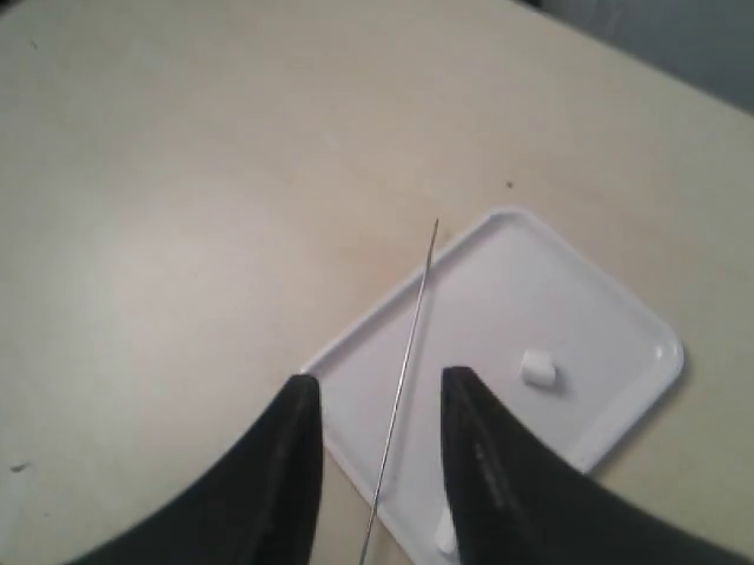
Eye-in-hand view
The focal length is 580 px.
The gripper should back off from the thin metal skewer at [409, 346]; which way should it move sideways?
left

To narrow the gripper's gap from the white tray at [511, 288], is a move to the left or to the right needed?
right

